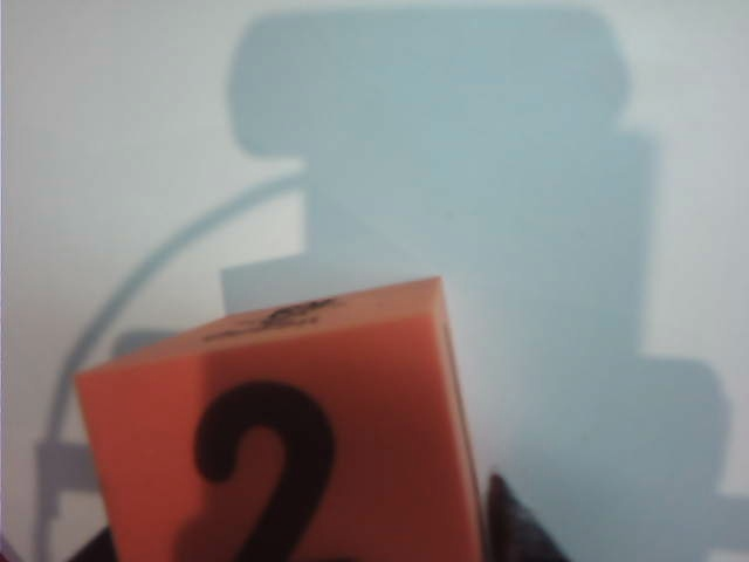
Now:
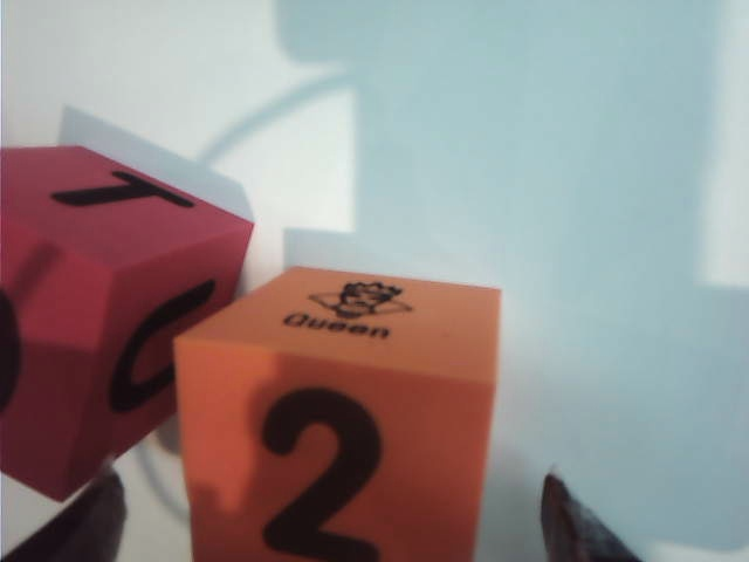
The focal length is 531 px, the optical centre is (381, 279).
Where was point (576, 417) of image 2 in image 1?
out of view
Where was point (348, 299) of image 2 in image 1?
moved
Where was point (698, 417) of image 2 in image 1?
out of view
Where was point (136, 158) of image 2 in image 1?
out of view
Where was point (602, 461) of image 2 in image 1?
out of view
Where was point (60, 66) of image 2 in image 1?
out of view
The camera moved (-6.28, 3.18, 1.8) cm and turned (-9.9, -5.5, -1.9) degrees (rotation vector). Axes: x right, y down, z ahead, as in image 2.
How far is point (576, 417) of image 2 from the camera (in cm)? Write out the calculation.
Match in image 1: out of view, so can't triangulate
Depth ≈ 13.0 cm
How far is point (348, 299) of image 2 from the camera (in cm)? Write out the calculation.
Match in image 1: it moved, so can't triangulate
Depth ≈ 11.3 cm
